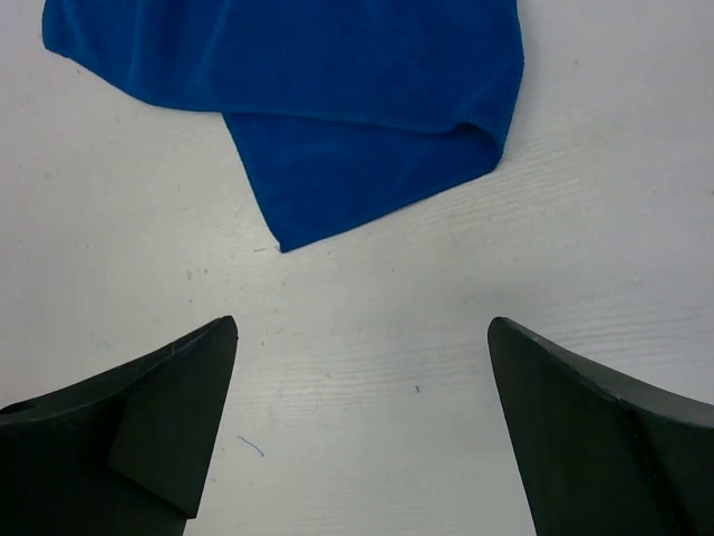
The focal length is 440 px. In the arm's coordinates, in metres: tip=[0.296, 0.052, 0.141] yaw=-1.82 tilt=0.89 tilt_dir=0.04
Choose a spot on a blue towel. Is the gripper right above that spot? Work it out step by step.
Blue towel: pixel (334, 89)
Where the gripper would land: (431, 296)
Error right in the image ≈ -0.059 m
Error up in the image ≈ 0.127 m
Image right, in the arm's axes = (cos(yaw), sin(yaw)) = (cos(-1.82), sin(-1.82)) = (-0.247, -0.969)
Image up, in the arm's axes = (-sin(yaw), cos(yaw)) = (0.969, -0.247)
Move = error right · image right + error up · image up = -0.059 · (-0.247, -0.969) + 0.127 · (0.969, -0.247) = (0.138, 0.026) m
New position = tip + move = (0.296, 0.052) + (0.138, 0.026) = (0.434, 0.078) m
Distance to move = √(0.138² + 0.026²) = 0.140 m
Lined up (within 0.02 m)? 0.140 ≥ 0.02, so no
